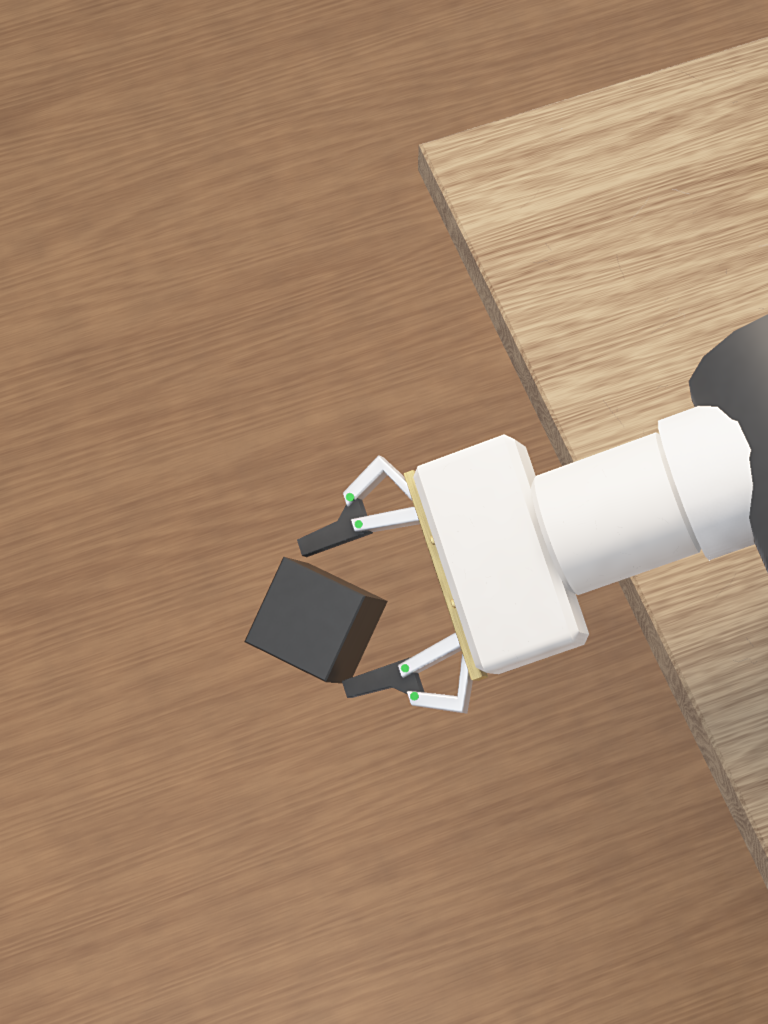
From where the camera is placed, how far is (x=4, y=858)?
6.714ft

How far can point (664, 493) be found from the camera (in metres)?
1.071

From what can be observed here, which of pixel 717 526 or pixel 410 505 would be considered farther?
pixel 410 505

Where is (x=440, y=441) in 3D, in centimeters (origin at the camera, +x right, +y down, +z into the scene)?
(5.8, -7.3, 225.9)

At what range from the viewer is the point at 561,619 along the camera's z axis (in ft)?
3.572

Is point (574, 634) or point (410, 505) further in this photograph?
point (410, 505)

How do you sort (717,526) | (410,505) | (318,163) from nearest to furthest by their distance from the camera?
(717,526) → (410,505) → (318,163)

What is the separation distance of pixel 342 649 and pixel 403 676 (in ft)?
0.113

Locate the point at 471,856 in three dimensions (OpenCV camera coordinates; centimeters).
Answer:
(8.2, 32.2, 204.9)

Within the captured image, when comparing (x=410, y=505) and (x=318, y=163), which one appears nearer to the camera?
(x=410, y=505)

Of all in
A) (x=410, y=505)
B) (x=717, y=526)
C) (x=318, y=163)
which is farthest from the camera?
(x=318, y=163)

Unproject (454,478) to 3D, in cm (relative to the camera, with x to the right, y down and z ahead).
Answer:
(3.6, -1.7, 110.9)

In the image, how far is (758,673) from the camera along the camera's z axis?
1.220 metres

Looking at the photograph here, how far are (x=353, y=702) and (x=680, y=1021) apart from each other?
430 millimetres

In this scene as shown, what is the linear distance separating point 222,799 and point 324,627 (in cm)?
99.1

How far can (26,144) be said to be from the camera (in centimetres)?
243.6

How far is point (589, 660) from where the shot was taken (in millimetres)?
2144

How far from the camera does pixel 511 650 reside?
3.587ft

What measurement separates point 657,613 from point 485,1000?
84.3 cm

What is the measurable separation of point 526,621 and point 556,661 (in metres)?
1.058

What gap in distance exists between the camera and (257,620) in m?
1.124

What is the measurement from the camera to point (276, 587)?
1.123 metres

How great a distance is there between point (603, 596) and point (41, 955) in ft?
2.112
